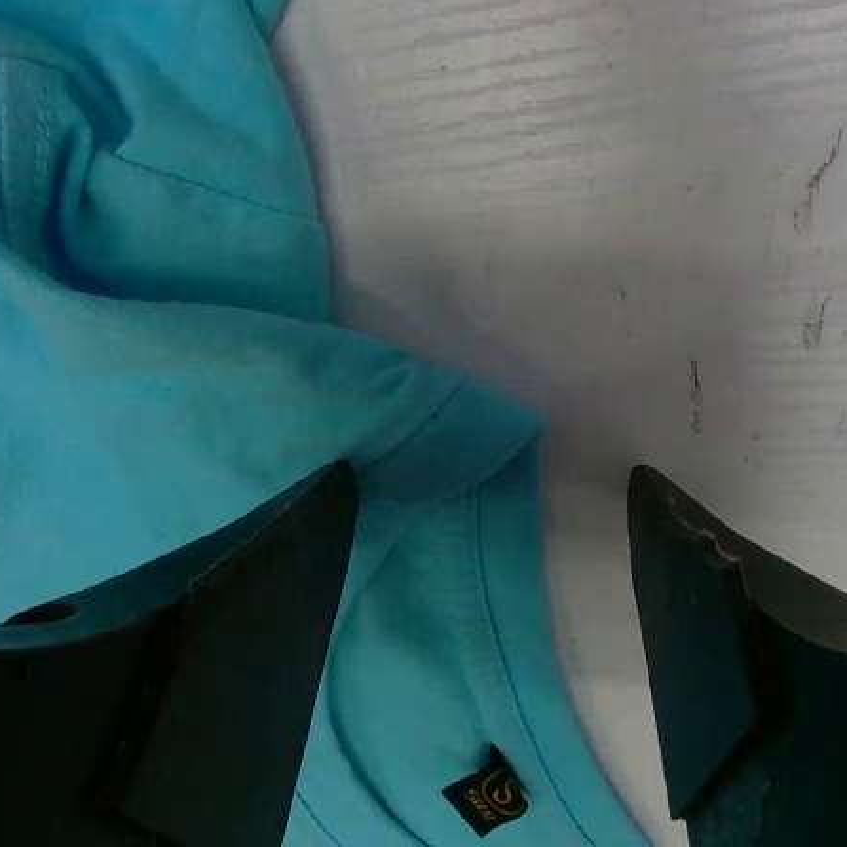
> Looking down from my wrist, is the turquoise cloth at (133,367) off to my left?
yes
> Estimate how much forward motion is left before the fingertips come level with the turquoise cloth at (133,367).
Around 0.5 centimetres forward.
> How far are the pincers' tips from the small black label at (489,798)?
About 8.6 centimetres.
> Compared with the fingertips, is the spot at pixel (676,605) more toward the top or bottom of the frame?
The spot at pixel (676,605) is closer to the bottom edge than the fingertips.
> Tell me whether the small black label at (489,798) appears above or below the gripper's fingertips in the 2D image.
The small black label at (489,798) appears below the gripper's fingertips in the 2D image.
